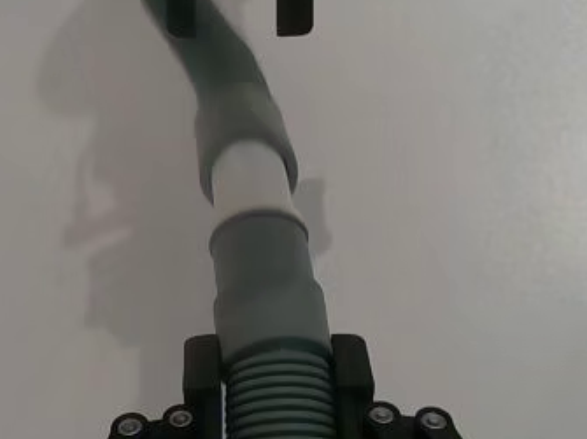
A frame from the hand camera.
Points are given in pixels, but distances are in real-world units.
range pixel x=400, y=249 to pixel x=190, y=109 - 5 inches
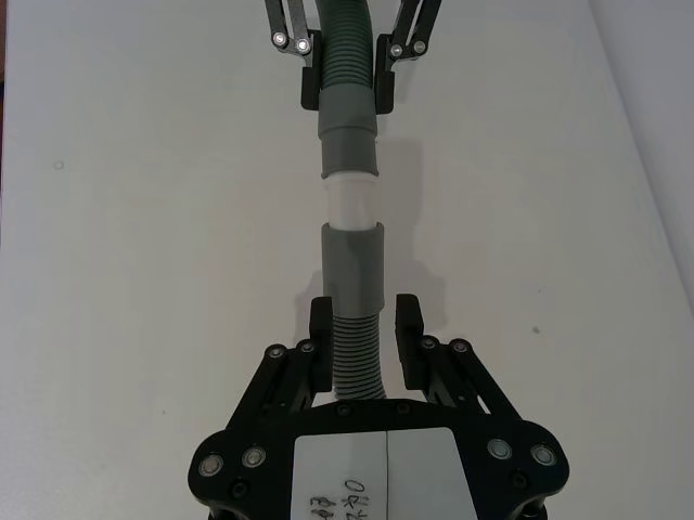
range pixel x=18, y=131 to pixel x=88, y=185 - 2 inches
